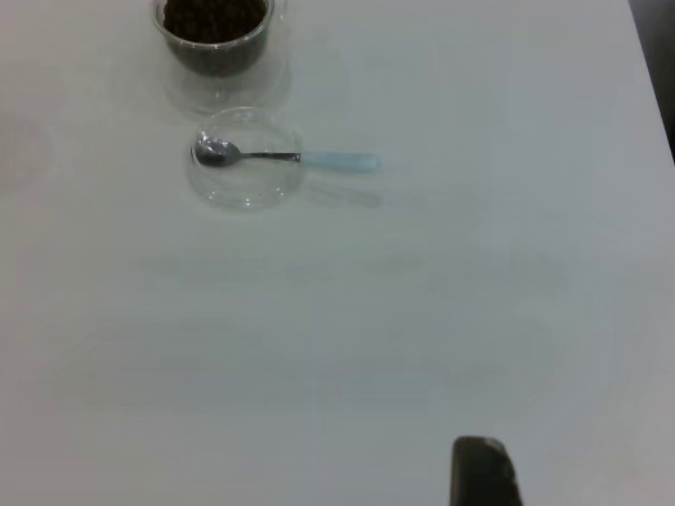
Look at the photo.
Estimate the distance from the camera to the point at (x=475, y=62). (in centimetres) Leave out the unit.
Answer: 63.8
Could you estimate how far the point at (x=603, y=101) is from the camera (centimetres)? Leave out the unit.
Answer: 61.8
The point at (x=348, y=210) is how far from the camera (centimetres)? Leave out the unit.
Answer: 56.2
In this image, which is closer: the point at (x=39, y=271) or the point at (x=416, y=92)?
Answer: point at (x=39, y=271)
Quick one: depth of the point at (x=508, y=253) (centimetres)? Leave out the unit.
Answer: 54.5
